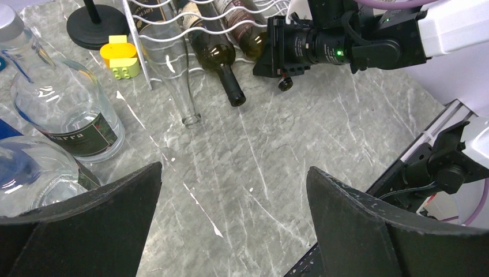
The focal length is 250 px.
(1) If the photo were rotated 360 degrees, which side would the bottle at <61, 103> end up on, right or left? Format: JSON
Solution: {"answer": "left"}
(2) To push the bottle at <61, 103> aside, should the gripper travel along the left or right part of the frame? Format: JSON
Solution: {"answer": "left"}
